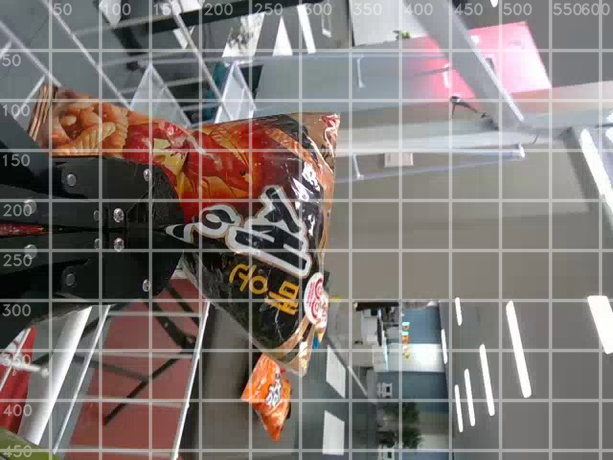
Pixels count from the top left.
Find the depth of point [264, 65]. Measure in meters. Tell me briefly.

The range from the camera to point [264, 65] is 2.04 metres.

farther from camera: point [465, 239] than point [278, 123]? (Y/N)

Y

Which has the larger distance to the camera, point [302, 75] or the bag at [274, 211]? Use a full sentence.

As for point [302, 75] and the bag at [274, 211], the farther away is point [302, 75].

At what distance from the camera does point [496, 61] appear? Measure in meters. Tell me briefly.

The photo places point [496, 61] at a depth of 1.71 metres.

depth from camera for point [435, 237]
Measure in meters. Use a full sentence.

Relative to the camera, point [435, 237] sits at a depth of 1.52 metres.

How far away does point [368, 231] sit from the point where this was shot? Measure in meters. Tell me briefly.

Measured from the camera, point [368, 231] is 1.57 metres away.

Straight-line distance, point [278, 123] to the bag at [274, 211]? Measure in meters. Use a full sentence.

The distance from point [278, 123] to the bag at [274, 211] is 0.06 metres.

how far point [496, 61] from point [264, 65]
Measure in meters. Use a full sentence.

Measured in 3D, the distance from point [496, 61] to point [264, 65] is 1.15 metres.

